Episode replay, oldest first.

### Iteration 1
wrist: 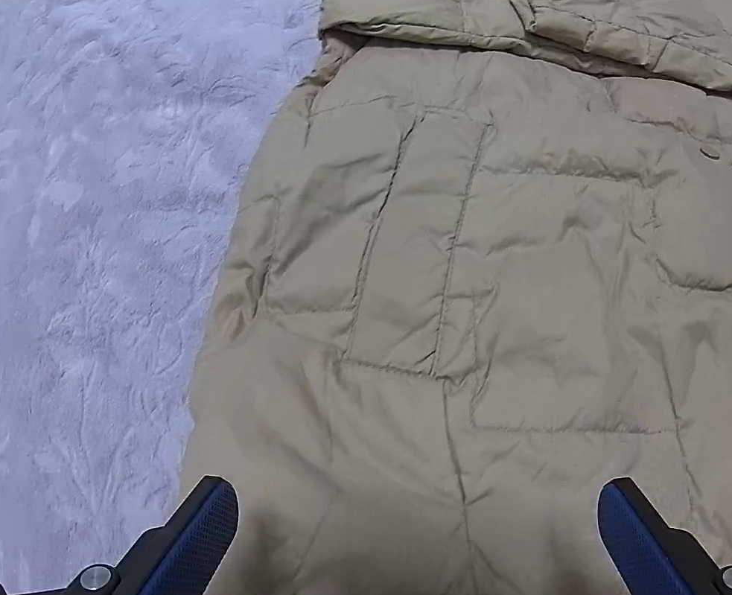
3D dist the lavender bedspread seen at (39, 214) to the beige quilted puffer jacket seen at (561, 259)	0.323 m.
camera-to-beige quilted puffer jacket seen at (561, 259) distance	0.198 m.

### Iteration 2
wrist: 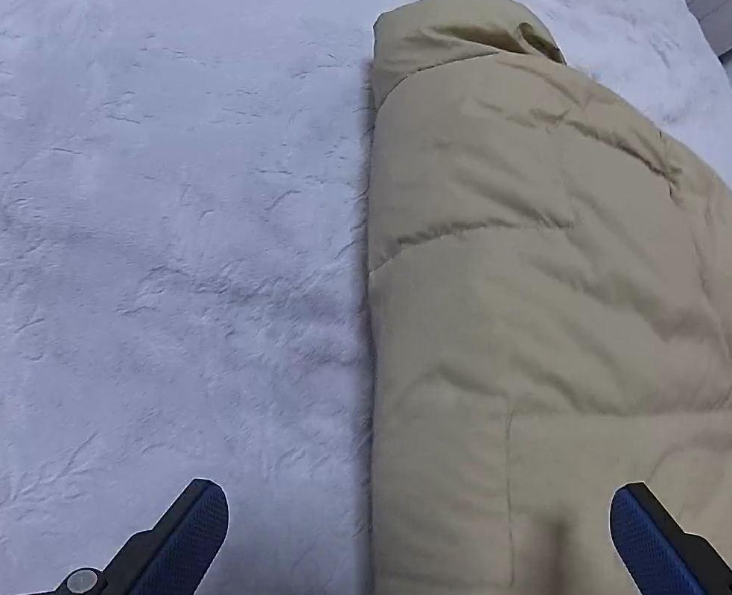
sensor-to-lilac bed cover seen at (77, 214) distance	0.202 m.
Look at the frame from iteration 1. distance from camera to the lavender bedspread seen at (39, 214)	0.256 m.
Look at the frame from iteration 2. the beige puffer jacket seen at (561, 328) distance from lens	0.163 m.
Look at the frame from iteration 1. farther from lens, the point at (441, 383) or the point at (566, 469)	The point at (441, 383).
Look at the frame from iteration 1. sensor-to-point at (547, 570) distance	0.134 m.
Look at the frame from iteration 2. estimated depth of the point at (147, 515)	0.169 m.
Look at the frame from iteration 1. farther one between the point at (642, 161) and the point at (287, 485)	The point at (642, 161).
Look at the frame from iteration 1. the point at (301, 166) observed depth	0.227 m.
